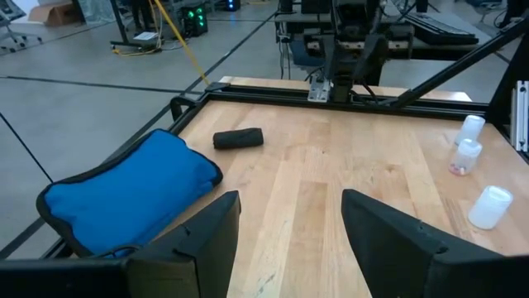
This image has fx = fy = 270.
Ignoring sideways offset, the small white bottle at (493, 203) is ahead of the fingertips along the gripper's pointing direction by 23.3 cm.
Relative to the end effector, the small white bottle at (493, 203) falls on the right.
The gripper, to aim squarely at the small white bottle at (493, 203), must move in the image down.
